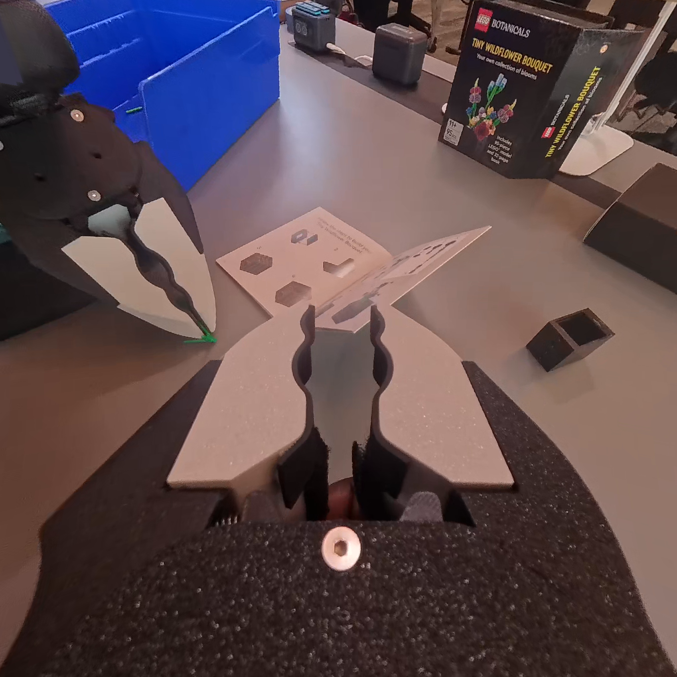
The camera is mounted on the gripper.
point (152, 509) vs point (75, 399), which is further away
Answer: point (75, 399)
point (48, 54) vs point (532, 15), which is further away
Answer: point (532, 15)
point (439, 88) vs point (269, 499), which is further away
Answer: point (439, 88)
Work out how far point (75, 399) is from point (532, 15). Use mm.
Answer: roughly 475 millimeters
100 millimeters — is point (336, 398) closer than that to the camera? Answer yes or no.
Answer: no
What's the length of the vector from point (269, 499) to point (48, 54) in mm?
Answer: roughly 162 millimeters
